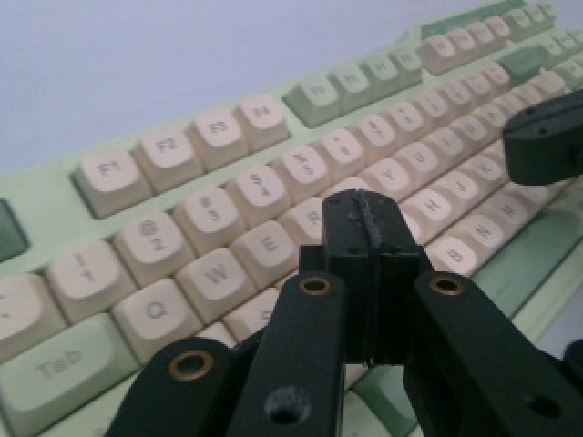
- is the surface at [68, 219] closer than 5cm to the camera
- No.
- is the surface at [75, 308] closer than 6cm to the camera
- No.
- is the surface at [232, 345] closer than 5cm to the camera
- No.
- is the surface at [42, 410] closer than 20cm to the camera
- Yes.
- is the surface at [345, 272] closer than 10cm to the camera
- Yes.
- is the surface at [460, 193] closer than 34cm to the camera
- Yes.
